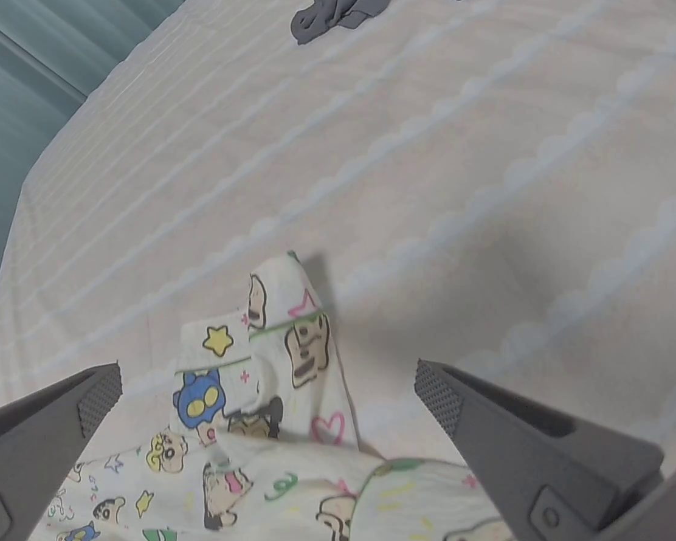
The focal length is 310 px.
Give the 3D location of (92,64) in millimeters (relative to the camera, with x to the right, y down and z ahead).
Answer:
(-927, -783, 794)

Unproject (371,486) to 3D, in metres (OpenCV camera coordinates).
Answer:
(0.020, 0.104, 0.143)

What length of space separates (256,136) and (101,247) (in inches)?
10.54

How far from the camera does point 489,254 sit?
17.9 centimetres

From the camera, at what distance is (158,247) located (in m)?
0.295

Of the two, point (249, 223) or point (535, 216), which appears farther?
point (249, 223)

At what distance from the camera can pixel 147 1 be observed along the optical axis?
0.732m

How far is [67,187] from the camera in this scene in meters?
0.494

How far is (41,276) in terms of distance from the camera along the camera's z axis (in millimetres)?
413

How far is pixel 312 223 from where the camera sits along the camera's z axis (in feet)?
0.756

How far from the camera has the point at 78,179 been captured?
1.569 feet

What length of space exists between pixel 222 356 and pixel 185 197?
19.0cm

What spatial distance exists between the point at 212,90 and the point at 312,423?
410mm

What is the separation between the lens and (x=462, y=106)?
20.9 centimetres

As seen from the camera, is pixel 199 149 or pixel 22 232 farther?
pixel 22 232

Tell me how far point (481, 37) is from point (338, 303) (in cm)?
24.6

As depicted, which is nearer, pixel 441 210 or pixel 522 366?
pixel 522 366

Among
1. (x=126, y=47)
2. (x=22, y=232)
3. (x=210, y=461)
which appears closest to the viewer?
(x=210, y=461)

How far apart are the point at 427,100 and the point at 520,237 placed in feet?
0.413

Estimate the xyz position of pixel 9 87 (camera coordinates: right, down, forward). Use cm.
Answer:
(-126.4, -68.0, 65.0)

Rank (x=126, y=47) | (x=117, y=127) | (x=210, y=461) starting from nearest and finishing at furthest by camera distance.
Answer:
(x=210, y=461), (x=117, y=127), (x=126, y=47)

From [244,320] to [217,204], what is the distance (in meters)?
0.124

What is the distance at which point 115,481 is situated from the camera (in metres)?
0.210
